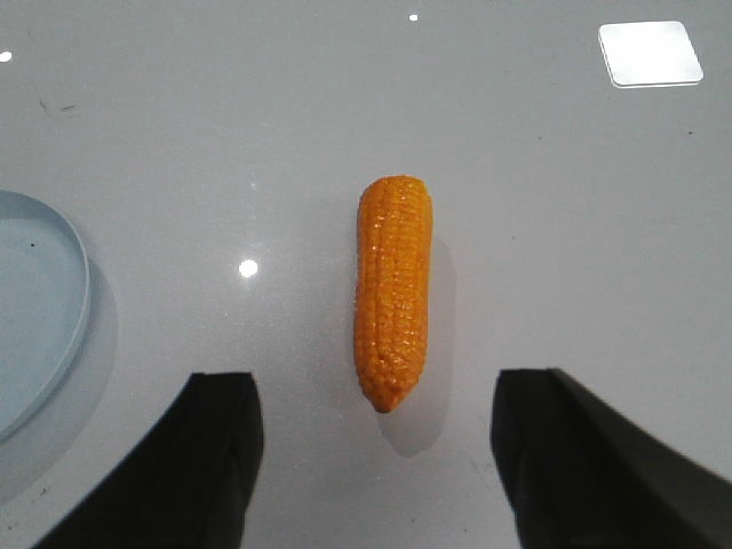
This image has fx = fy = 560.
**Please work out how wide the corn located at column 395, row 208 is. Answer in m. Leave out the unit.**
0.037

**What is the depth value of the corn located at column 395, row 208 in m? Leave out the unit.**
0.312

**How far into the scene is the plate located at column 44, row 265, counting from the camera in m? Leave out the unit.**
0.361

